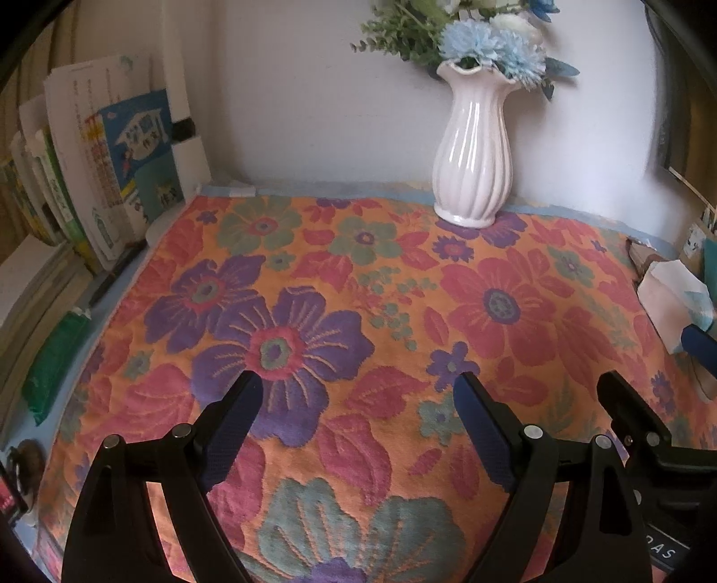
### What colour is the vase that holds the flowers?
White

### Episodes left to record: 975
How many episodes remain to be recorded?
975 episodes

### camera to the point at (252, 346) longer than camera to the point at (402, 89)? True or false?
false

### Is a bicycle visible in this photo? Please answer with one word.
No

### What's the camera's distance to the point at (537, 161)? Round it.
Roughly 31 cm.

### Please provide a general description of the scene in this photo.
A table is covered with an orange cloth patterned with purple, pink and grey-green flowers, and a fluted vase of flowers stands at the back against a pale wall. Books and papers are gathered on the left, while a crumpled pale item lies on the right. Dark gripper jaws are visible in the foreground.

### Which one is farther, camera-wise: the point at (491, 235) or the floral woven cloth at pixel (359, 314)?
The point at (491, 235).

